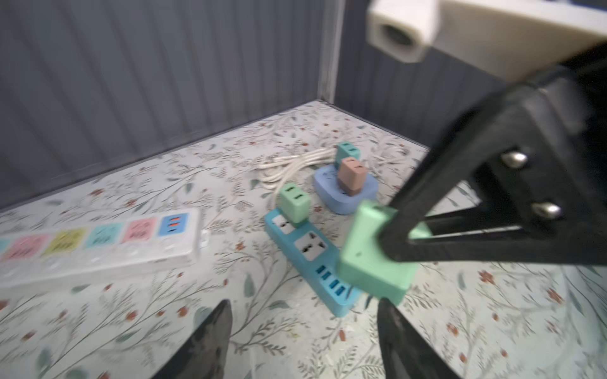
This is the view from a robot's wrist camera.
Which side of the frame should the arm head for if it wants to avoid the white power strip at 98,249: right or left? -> Right
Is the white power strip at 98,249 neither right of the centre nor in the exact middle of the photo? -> Yes
